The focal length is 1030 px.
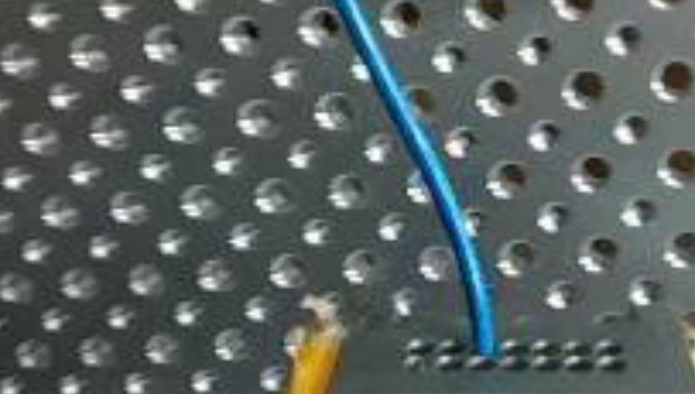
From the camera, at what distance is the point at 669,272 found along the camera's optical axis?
0.233 meters

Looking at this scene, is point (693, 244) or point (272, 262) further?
point (272, 262)

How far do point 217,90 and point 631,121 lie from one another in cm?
10.1

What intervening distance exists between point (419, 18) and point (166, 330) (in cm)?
11.0

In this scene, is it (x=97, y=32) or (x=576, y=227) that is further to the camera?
(x=97, y=32)

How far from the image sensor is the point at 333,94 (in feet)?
0.816

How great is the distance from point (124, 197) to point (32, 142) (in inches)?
1.09

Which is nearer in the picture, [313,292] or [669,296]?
[669,296]

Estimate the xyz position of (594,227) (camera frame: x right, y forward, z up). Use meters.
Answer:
(0.057, 0.236, -0.007)

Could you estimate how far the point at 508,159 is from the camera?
23.9 centimetres

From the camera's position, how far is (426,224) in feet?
0.821

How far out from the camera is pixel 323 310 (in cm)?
26.7

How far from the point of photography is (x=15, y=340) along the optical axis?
11.88 inches

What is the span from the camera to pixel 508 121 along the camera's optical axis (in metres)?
0.236

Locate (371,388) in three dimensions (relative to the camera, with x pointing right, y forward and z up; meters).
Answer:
(0.003, 0.113, -0.021)

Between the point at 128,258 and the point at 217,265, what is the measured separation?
0.080 ft

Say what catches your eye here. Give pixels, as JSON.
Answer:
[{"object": "blue cable", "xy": [368, 49]}]

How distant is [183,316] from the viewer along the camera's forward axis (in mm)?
283
